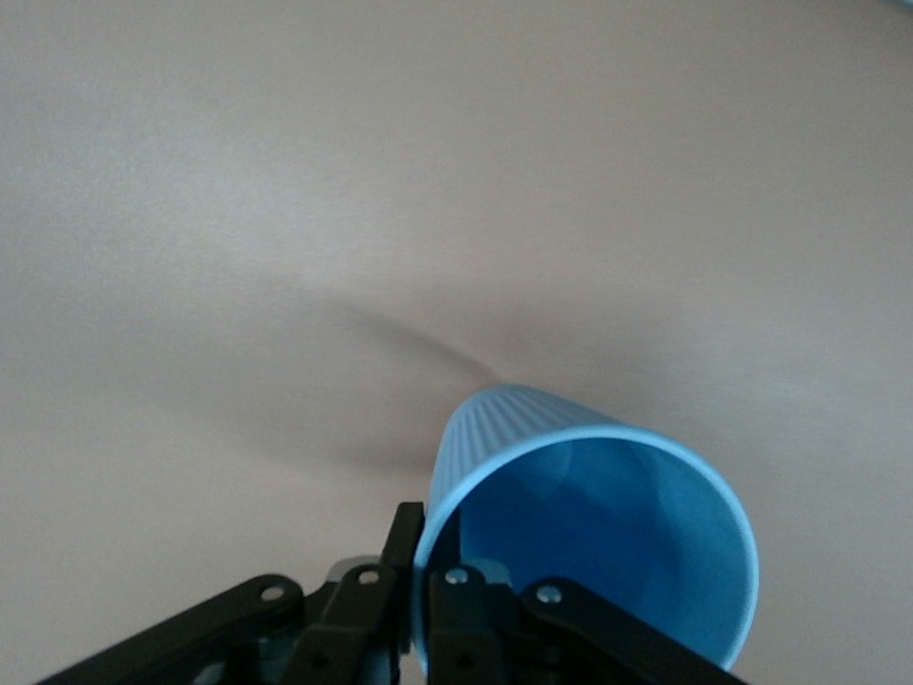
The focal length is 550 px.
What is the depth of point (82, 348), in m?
0.246
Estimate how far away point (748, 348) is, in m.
0.265
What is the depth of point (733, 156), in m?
0.252
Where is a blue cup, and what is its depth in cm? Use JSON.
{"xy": [572, 493], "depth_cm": 22.2}
